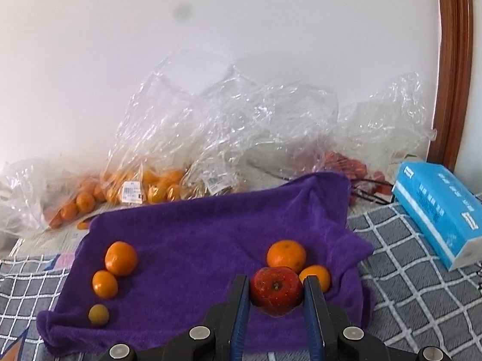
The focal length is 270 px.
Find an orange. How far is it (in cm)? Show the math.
Position in the image: (289, 253)
Edge pixels: (268, 250), (305, 259)
Span in the image = √((305 − 268)² + (259 − 250)²) = 38 px
Real span ≈ 4.1 cm
Distance = focal length × real span ÷ span in the image = 270 × 4.1 ÷ 38 = 29.1 cm
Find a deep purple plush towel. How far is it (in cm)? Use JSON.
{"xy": [191, 246], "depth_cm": 32.8}
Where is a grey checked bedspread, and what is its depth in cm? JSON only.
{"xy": [468, 316], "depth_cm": 20.7}
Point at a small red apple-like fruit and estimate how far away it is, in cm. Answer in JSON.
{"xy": [275, 286], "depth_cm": 11.2}
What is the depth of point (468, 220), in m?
0.244
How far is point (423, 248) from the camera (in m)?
0.282
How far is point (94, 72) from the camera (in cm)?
35.8
